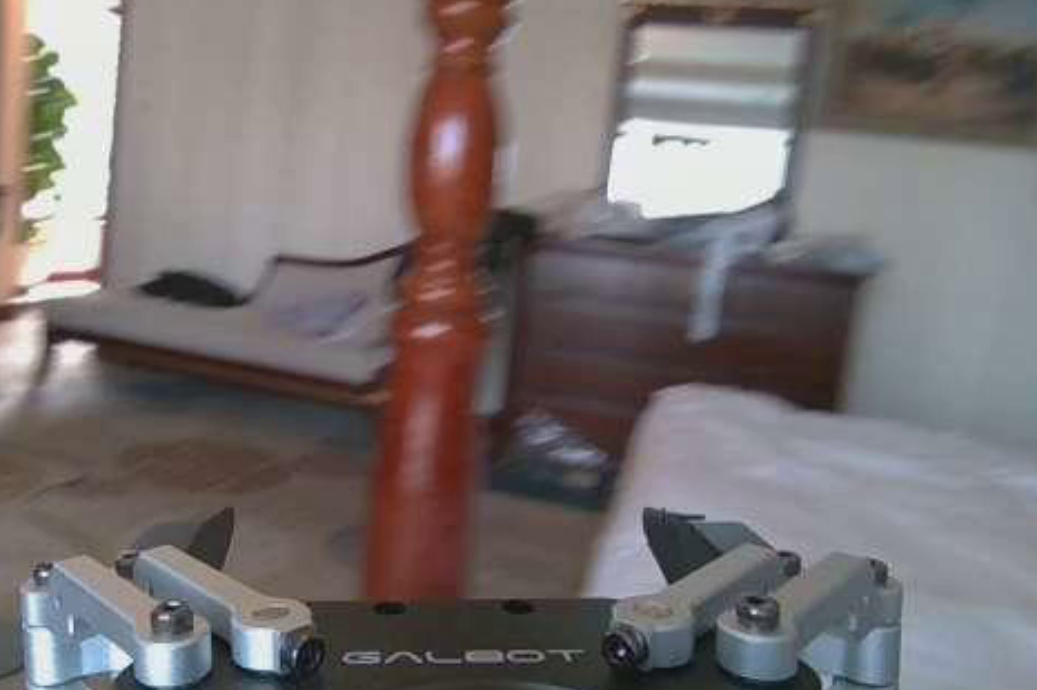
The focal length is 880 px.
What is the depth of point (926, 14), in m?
3.138
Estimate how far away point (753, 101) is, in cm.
332.2
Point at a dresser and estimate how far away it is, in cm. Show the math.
Position in the image: (604, 306)
Endpoints: (514, 335), (842, 380)
Span in pixels = √((842 - 514)² + (380 - 335)²) = 331 px
Physical span ≈ 111.6 cm
Depth = focal length · physical span / span in pixels = 880 · 111.6 / 331 = 296.7 cm
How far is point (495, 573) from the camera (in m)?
2.331
